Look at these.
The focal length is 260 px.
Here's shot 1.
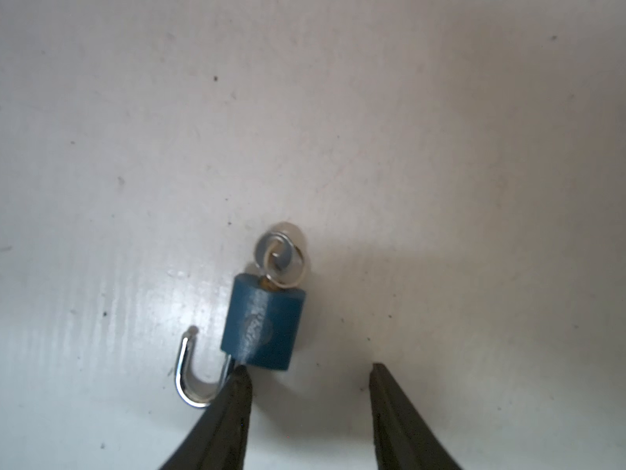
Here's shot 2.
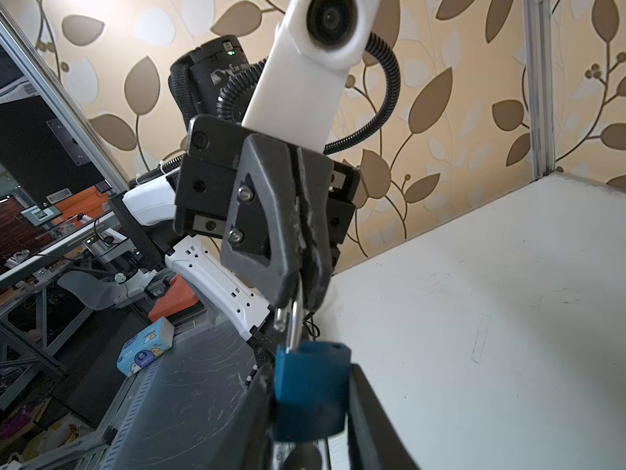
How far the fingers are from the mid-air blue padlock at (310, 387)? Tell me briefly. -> About 1.4 cm straight-line.
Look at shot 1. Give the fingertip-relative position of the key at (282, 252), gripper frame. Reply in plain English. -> 0.9 cm left, 3.8 cm up and 1.8 cm forward in the hand's frame.
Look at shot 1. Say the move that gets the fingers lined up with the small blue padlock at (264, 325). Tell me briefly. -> About 1.4 cm left and 2.3 cm up.
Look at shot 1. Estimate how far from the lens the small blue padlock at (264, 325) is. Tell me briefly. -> About 8.5 cm.
